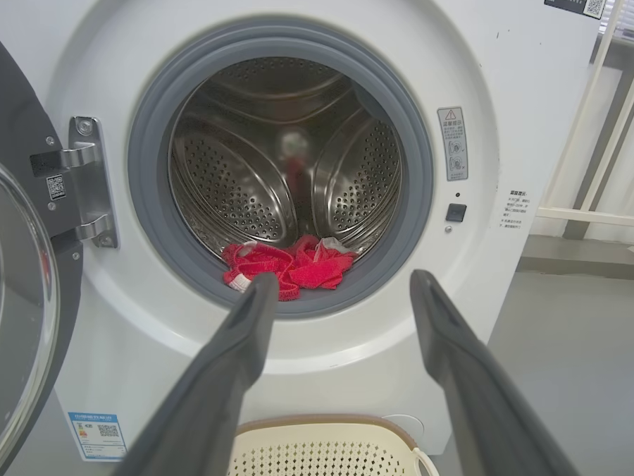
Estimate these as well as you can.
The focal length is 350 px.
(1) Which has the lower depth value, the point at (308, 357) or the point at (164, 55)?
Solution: point at (164, 55)
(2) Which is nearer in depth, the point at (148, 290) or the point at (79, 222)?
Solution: point at (79, 222)
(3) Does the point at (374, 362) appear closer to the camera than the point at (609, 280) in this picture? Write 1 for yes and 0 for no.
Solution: 1
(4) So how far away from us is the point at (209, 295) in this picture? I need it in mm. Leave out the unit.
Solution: 429
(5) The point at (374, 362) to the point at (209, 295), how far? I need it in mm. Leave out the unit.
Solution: 236
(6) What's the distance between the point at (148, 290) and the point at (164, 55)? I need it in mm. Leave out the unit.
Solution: 260
